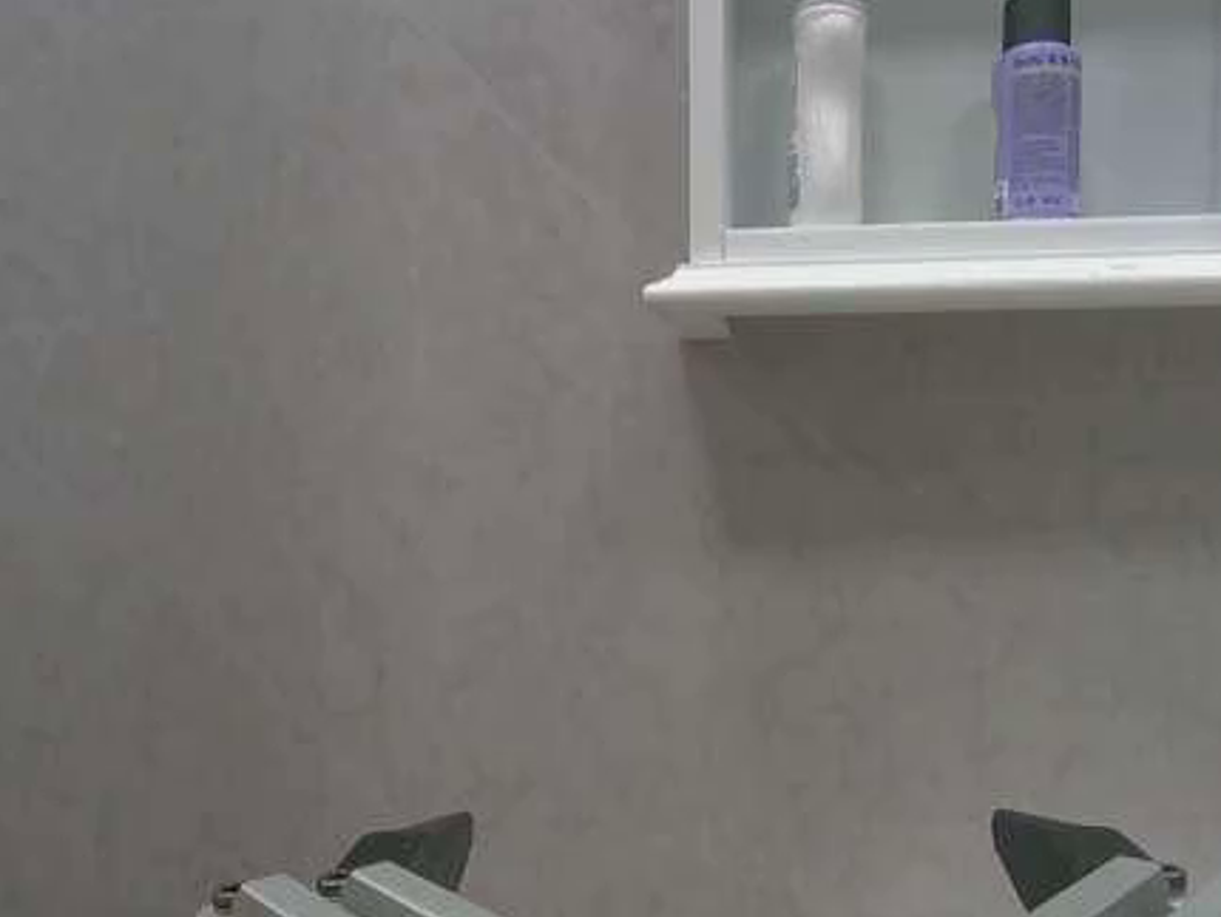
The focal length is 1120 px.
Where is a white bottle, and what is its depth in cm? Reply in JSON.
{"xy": [830, 89], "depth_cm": 56.7}
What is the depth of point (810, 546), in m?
0.659
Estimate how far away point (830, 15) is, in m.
0.565
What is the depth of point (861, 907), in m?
0.676
